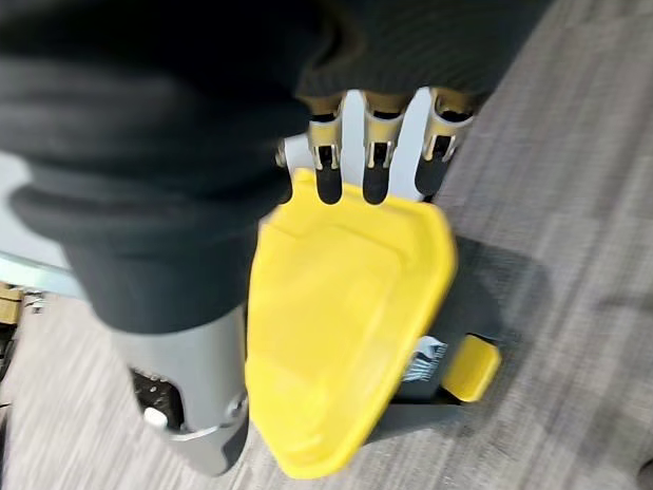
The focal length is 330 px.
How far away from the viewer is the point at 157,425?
0.233ft

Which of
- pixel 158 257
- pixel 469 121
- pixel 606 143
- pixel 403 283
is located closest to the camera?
pixel 158 257

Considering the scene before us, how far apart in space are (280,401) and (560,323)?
0.488m

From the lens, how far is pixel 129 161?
0.045 metres

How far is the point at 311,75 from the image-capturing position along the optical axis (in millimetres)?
66

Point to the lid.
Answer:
(346, 323)

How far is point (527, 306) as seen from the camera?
1.953ft

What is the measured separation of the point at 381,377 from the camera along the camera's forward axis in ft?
0.986

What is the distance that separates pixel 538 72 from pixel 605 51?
0.380ft

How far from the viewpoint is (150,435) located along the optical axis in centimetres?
113.5

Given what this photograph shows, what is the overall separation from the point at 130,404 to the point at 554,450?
1442 millimetres

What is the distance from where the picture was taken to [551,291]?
0.584 meters

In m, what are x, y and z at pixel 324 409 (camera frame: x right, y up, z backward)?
(-0.002, -0.165, -0.322)

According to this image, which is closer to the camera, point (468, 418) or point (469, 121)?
point (469, 121)

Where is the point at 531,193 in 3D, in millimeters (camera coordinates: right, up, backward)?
(400, 98, -667)

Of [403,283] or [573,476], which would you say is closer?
[403,283]

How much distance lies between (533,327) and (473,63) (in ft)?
2.075

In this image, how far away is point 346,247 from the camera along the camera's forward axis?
37.9 cm
